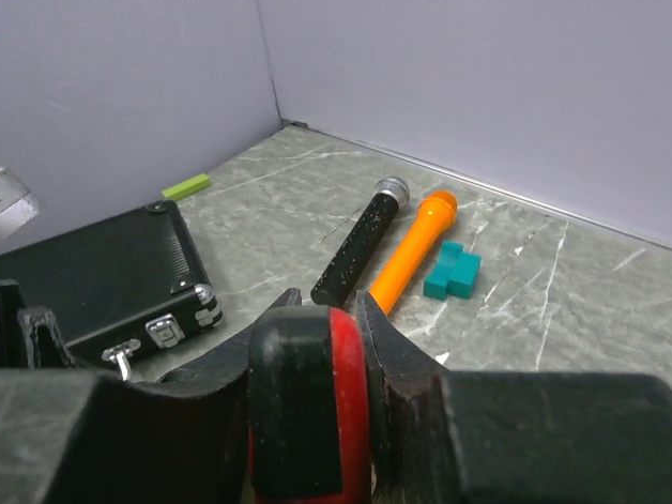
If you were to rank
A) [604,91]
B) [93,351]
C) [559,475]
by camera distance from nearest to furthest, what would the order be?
[559,475] → [93,351] → [604,91]

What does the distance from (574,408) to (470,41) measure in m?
0.605

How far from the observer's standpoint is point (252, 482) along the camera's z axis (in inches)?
2.99

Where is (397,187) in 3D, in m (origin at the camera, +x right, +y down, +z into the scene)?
(0.084, -0.088, 0.574)

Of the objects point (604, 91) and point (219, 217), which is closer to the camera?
point (604, 91)

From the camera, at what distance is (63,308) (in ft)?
1.435

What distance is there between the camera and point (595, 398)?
0.105ft

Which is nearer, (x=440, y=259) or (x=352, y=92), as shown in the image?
(x=440, y=259)

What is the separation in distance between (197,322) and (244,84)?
0.499m

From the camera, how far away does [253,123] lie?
0.822 meters

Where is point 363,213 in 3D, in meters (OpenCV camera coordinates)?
(0.036, -0.051, 0.552)

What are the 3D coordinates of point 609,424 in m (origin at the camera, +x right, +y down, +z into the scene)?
(0.021, 0.013, 0.031)

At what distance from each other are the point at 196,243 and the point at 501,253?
41.1 centimetres

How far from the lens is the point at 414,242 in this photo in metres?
0.506

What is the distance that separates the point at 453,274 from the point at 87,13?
564mm

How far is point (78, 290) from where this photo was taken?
17.90 inches

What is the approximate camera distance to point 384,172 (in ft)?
2.241

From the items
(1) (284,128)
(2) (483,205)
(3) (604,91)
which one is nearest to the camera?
(3) (604,91)

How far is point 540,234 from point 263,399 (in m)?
0.554

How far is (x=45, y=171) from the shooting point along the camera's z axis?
57.1cm

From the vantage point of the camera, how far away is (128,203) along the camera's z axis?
2.232 feet

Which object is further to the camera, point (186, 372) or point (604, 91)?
point (604, 91)

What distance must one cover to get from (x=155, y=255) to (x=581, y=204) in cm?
56.0
